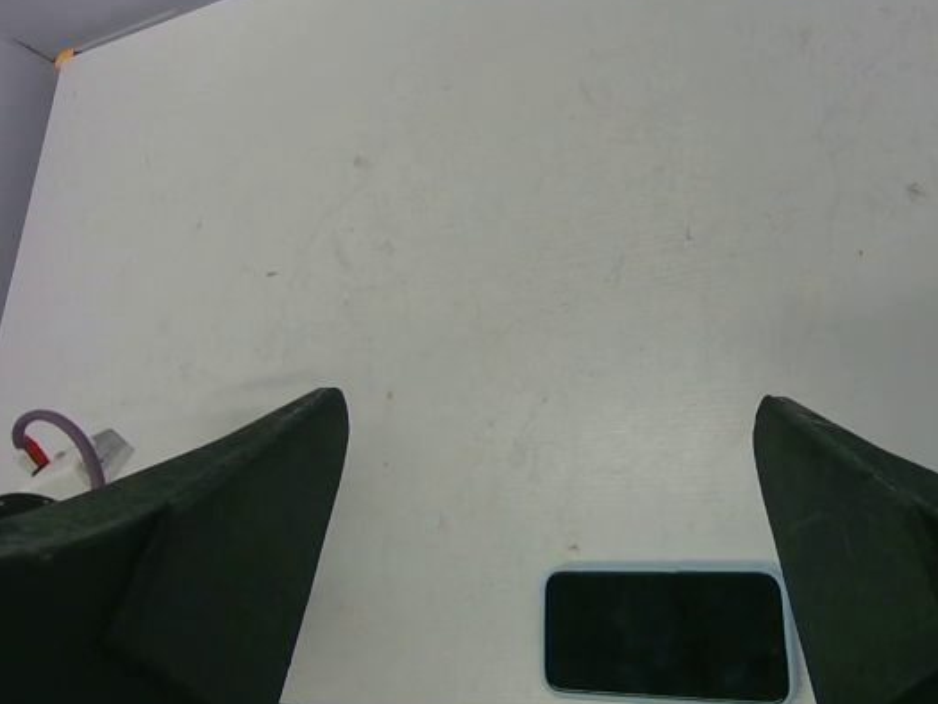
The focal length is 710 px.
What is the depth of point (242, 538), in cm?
9.9
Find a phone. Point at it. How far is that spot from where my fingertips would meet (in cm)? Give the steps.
Where the fingertips would meet: pixel (550, 406), depth: about 14.9 cm
Phone: pixel (688, 633), depth: about 41.1 cm
Ahead = object depth - fingertip depth = 41.1 - 14.9 = 26.2 cm
Right of the fingertips: about 7.6 cm
Down from the fingertips: about 16.7 cm
Distance = sqrt(ahead^2 + right^2 + down^2) = sqrt(26.2^2 + 7.6^2 + 16.7^2) = 32.0 cm
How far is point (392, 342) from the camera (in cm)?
56.2
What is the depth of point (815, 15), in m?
0.500
